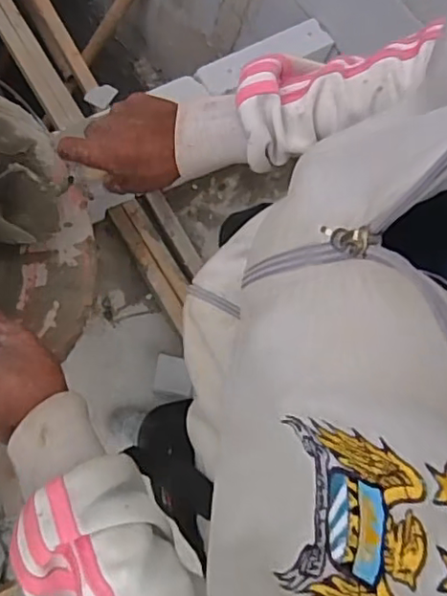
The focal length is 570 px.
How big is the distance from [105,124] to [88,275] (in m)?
0.186

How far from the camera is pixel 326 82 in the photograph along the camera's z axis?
1.375 feet

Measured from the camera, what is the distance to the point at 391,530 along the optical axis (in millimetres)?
196

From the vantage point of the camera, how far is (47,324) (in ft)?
1.897

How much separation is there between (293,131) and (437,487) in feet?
1.001

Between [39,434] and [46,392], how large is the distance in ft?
0.088

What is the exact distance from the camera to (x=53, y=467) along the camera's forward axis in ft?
1.245

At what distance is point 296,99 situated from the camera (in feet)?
1.425

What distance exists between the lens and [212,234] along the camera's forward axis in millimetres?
1470

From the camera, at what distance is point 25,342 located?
411 millimetres

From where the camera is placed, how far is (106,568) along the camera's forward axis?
35.1cm

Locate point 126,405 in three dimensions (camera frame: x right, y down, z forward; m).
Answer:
(-0.229, 0.222, 1.328)

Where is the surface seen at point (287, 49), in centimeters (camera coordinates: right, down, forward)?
(12.9, -52.5, 116.5)

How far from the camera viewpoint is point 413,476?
0.184 m

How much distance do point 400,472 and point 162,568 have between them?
22.0cm

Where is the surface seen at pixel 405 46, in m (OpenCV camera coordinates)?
(0.128, -0.186, 0.420)
